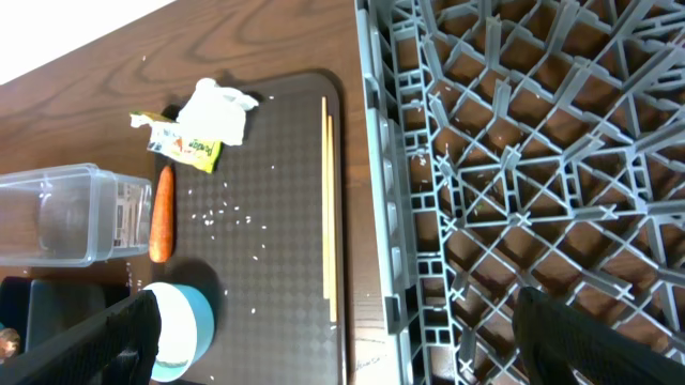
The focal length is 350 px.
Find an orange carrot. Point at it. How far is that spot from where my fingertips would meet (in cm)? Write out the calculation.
Where the fingertips would meet: pixel (338, 318), depth ≈ 9.5 cm
Orange carrot: pixel (163, 214), depth ≈ 48.9 cm
Ahead = object depth - fingertip depth = 48.9 - 9.5 = 39.4 cm
Right of the fingertips ≈ -24.8 cm
Down from the fingertips ≈ -0.1 cm
Distance = √(ahead² + right² + down²) = √(39.4² + (-24.8)² + (-0.1)²) = 46.6 cm
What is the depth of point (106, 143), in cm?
58.5
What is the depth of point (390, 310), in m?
0.283
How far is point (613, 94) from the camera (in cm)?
30.7
